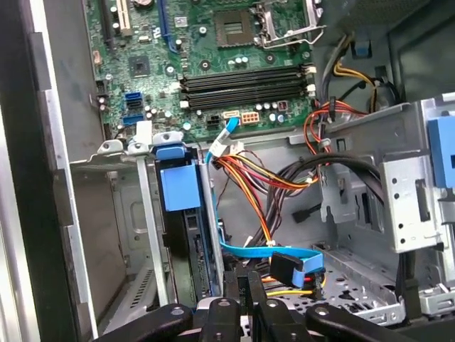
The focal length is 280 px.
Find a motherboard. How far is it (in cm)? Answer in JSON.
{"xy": [187, 65], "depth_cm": 31.0}
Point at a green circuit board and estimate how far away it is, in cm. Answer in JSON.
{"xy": [200, 56], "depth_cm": 31.2}
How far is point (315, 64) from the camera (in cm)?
33.4
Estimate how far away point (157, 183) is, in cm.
17.4
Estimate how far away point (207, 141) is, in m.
0.315
